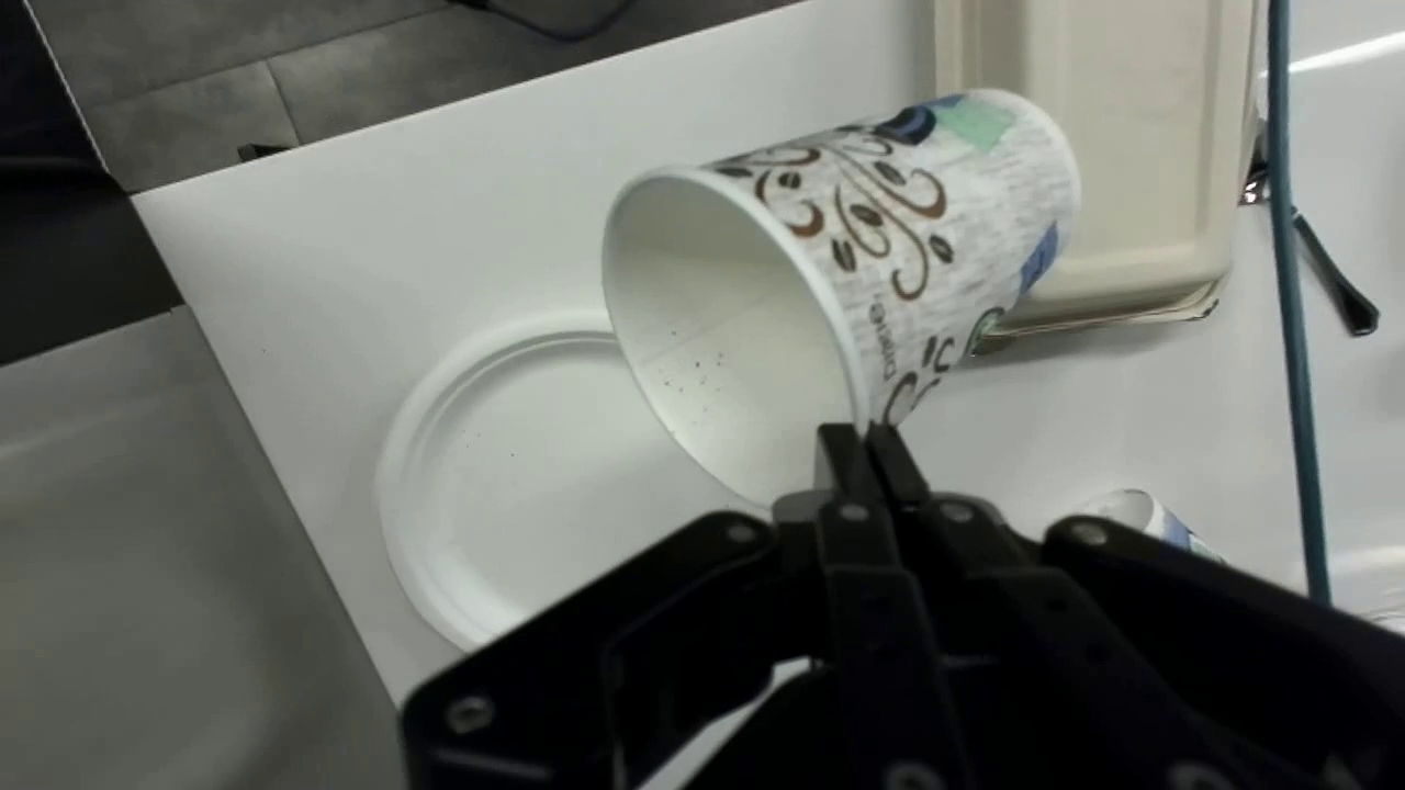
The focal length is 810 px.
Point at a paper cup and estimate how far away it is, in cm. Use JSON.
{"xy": [817, 261], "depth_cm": 15.3}
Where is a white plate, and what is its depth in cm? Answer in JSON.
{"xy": [539, 478], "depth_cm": 45.3}
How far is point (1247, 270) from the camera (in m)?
0.47
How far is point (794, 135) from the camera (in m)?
0.42
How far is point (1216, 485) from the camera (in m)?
0.51
